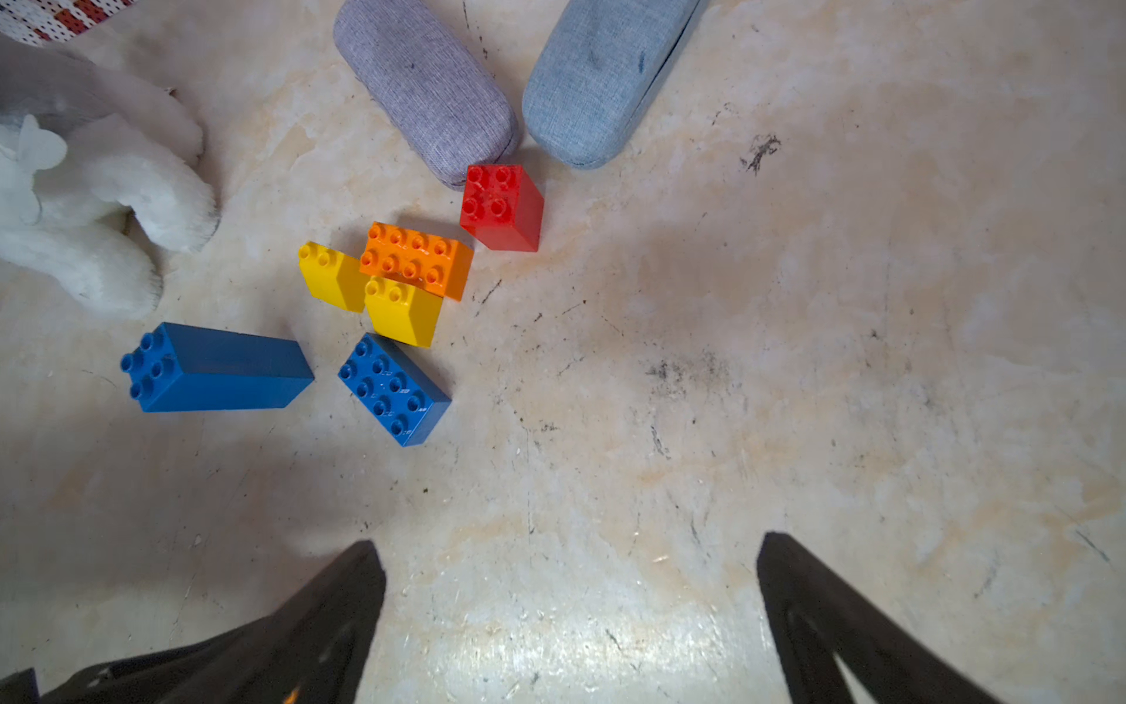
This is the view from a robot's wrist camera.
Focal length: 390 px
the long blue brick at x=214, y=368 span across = 4.3 cm
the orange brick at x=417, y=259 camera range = 24.2 cm
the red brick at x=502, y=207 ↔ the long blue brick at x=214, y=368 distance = 17.8 cm
